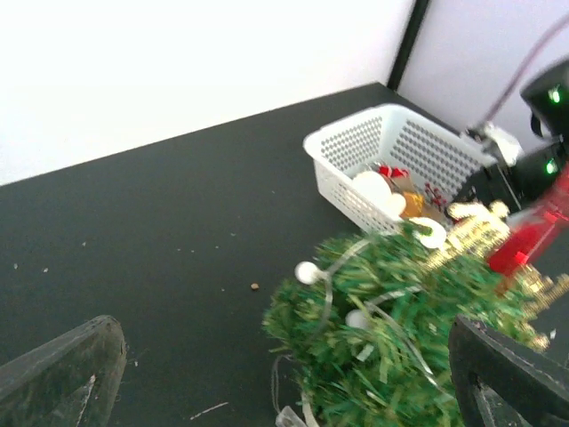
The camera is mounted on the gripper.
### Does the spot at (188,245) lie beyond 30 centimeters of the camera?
Yes.

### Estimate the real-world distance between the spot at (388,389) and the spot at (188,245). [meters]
The actual distance between the spot at (388,389) and the spot at (188,245) is close to 0.397 meters.

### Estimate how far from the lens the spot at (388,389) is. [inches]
The spot at (388,389) appears at a camera distance of 7.2 inches.

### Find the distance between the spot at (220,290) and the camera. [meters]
The depth of the spot at (220,290) is 0.479 meters.

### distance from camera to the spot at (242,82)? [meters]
From where the picture was taken, the spot at (242,82) is about 0.715 meters away.

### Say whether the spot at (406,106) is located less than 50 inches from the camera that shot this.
Yes.

